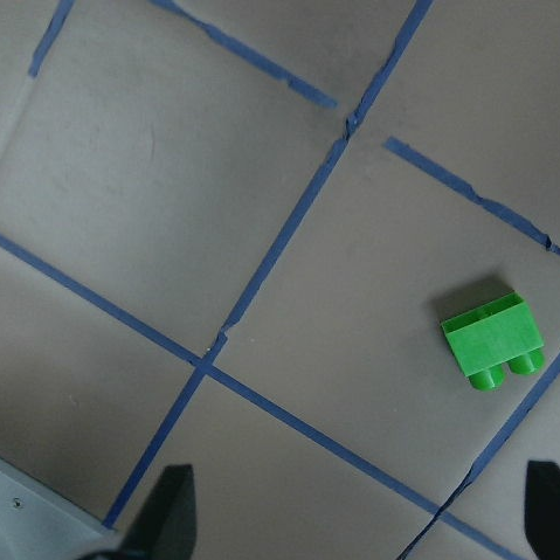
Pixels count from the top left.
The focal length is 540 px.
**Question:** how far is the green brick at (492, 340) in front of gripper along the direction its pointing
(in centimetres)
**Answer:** 23.8 centimetres

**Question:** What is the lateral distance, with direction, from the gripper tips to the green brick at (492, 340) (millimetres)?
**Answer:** right: 116 millimetres

